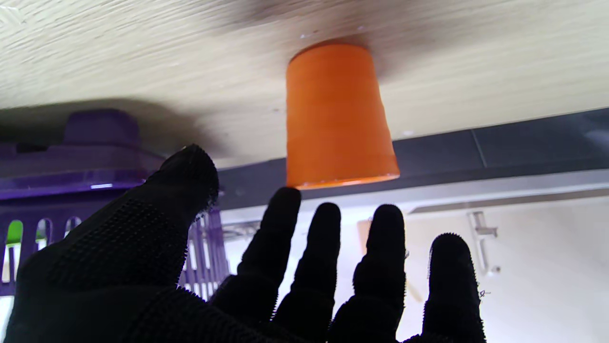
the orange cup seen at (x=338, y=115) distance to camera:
0.131 m.
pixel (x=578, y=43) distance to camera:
0.176 m.
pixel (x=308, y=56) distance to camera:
0.144 m.
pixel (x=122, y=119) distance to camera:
0.209 m.
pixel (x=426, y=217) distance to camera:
0.480 m.
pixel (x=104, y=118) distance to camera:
0.201 m.
